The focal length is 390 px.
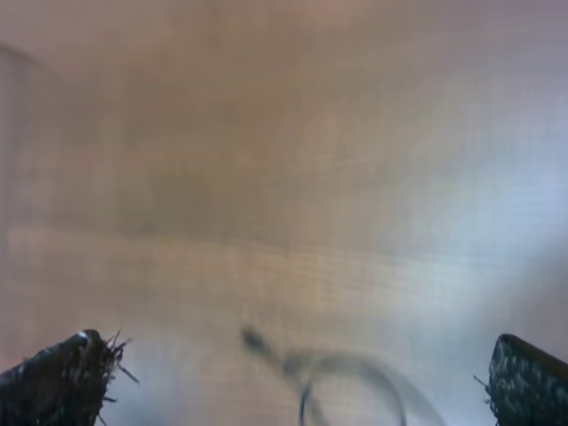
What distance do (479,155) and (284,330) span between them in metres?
0.299

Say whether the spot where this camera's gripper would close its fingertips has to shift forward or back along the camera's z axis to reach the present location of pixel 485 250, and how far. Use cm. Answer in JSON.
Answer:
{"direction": "forward", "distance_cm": 26.1}

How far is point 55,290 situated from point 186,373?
15.45 inches

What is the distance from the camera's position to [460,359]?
0.360 metres

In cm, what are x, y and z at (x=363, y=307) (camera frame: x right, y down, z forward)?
(8.9, 10.4, 42.0)

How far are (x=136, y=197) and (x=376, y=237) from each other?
1.425 feet

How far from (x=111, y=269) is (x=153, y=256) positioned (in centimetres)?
11.2

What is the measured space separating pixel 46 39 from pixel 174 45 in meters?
0.345

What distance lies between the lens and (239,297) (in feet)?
1.704

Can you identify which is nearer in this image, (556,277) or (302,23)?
(556,277)

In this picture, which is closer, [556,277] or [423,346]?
[556,277]

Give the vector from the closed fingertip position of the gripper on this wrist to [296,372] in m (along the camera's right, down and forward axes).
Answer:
(0.010, 0.157, 0.366)

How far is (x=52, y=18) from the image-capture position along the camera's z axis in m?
0.716

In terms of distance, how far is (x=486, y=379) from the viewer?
346 millimetres

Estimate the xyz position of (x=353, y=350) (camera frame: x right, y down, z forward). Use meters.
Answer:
(0.077, 0.153, 0.423)

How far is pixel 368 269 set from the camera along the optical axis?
42.1cm

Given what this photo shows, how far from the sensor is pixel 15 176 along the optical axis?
0.922 m

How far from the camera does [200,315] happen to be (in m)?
0.557

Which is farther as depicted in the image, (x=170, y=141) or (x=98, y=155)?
(x=98, y=155)

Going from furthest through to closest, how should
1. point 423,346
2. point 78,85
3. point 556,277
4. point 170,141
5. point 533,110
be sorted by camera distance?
point 78,85, point 170,141, point 423,346, point 533,110, point 556,277

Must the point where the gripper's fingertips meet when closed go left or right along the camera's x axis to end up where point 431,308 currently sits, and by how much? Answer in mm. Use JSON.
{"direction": "right", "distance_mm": 144}

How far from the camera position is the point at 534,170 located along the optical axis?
33.9 cm

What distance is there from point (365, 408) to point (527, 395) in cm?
37.6

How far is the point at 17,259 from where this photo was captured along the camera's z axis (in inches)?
35.15

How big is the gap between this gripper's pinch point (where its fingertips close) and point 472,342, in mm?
326

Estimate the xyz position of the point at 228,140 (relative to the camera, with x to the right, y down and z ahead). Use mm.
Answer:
(-78, -105, 558)

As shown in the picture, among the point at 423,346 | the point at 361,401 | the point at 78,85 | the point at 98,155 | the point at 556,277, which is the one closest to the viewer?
the point at 556,277
